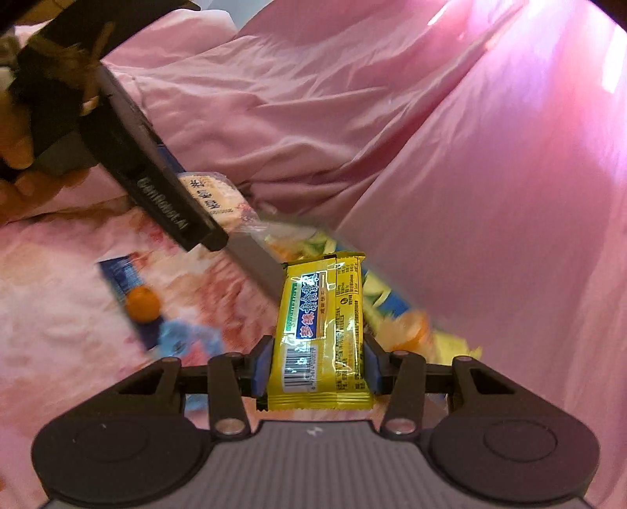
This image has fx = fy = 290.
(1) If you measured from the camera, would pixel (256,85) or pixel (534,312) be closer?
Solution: Pixel (534,312)
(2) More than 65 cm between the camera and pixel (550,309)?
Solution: No
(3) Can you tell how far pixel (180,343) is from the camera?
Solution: 23.6 cm
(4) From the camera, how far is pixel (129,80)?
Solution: 26.5 cm
